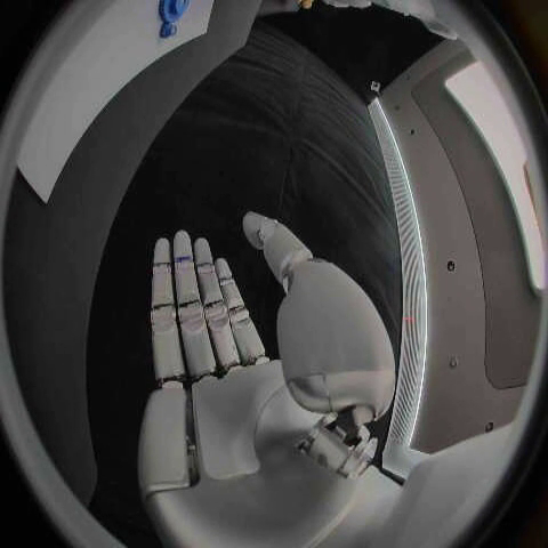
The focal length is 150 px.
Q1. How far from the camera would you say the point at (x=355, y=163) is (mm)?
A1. 1098 mm

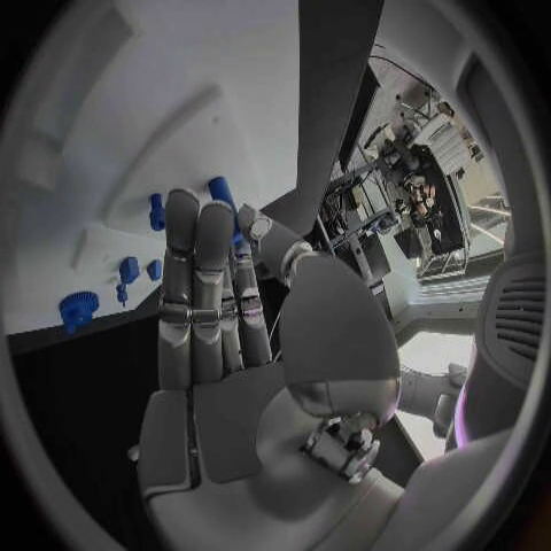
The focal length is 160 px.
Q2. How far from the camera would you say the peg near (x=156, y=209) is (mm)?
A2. 86 mm

